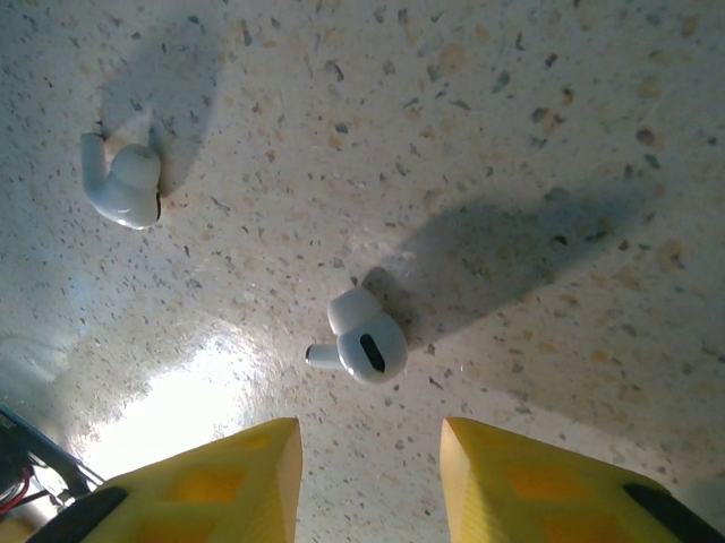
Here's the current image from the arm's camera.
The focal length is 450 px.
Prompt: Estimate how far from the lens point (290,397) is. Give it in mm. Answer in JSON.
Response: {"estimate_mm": 144}

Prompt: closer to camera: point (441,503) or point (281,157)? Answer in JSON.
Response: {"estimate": "point (281,157)"}

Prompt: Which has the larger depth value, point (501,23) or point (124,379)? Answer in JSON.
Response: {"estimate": "point (124,379)"}

